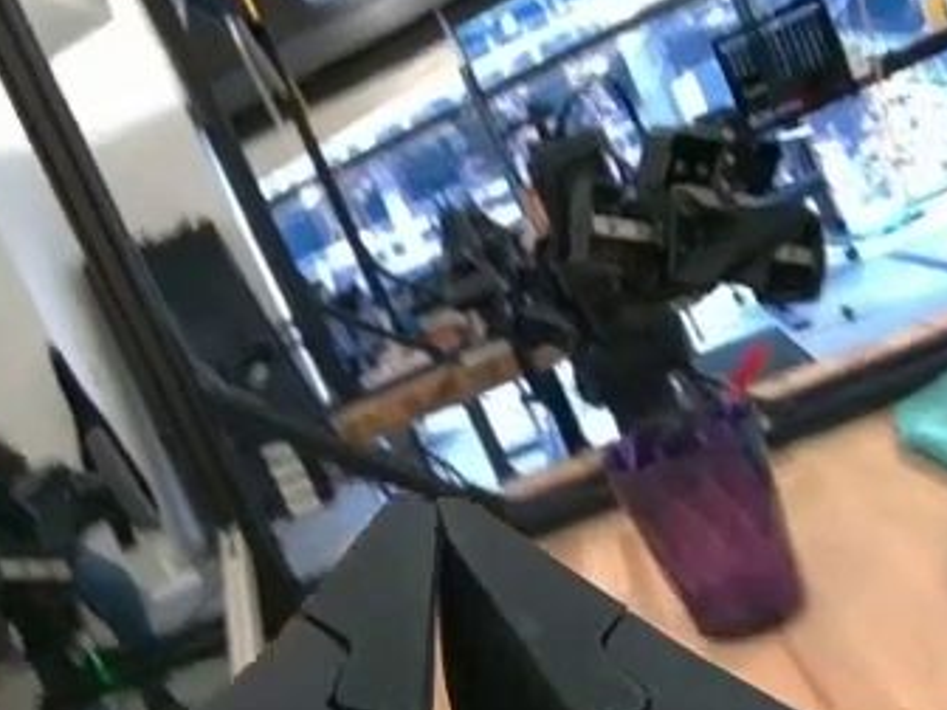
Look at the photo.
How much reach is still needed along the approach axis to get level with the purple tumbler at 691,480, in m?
Around 0.335 meters
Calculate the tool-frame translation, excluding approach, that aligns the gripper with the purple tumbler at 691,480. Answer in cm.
Right 16.1 centimeters, down 16.1 centimeters
